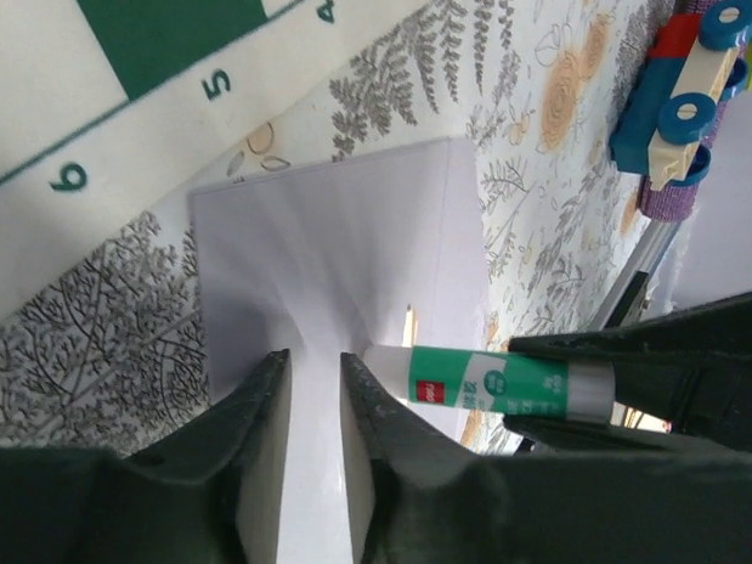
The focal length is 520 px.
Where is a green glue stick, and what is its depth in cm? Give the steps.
Location: (470, 379)
Endpoints: (484, 410), (491, 353)
Apparent span = √((491 - 484)² + (410 - 353)²) = 57 px
Actual span ≈ 1.8 cm
Depth = focal length × actual span / apparent span = 520 × 1.8 / 57 = 16.4 cm
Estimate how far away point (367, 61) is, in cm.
14.4
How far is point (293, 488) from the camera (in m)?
0.178
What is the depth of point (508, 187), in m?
0.236
